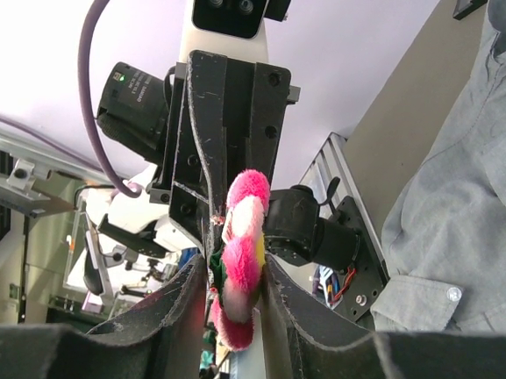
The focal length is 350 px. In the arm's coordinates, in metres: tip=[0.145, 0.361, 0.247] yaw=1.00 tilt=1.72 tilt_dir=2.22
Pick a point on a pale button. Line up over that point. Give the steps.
Pale button: pixel (453, 294)
Where the gripper would land: (233, 260)
Offset right in the image ~ -0.020 m (measured in the arm's xy plane; from this camera angle, the point appears right of the landing spot)
Offset up in the image ~ 0.099 m (measured in the arm's xy plane; from this camera angle, the point appears below the landing spot)
Image right, in the arm's axes = (cos(yaw), sin(yaw)) = (cos(1.00), sin(1.00)) = (0.540, 0.841)
Image up, in the arm's axes = (-sin(yaw), cos(yaw)) = (-0.841, 0.540)
Move = offset right * image right + offset up * image up = -0.020 * (0.540, 0.841) + 0.099 * (-0.841, 0.540) = (-0.094, 0.037) m
Target = tip + move = (0.145, 0.361) + (-0.094, 0.037) = (0.051, 0.398) m
Distance to move = sqrt((-0.094)**2 + 0.037**2) = 0.101 m
Lined up to begin with (within 0.02 m)? 0.101 >= 0.02, so no
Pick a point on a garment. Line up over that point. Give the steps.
Garment: pixel (453, 228)
Where the gripper would land: (233, 260)
Offset right in the image ~ 0.020 m
Offset up in the image ~ 0.140 m
Image right, in the arm's axes = (cos(yaw), sin(yaw)) = (cos(1.00), sin(1.00)) = (0.540, 0.841)
Image up, in the arm's axes = (-sin(yaw), cos(yaw)) = (-0.841, 0.540)
Move = offset right * image right + offset up * image up = 0.020 * (0.540, 0.841) + 0.140 * (-0.841, 0.540) = (-0.107, 0.092) m
Target = tip + move = (0.145, 0.361) + (-0.107, 0.092) = (0.038, 0.453) m
Distance to move = sqrt((-0.107)**2 + 0.092**2) = 0.141 m
Lined up to begin with (within 0.02 m)? 0.141 >= 0.02, so no
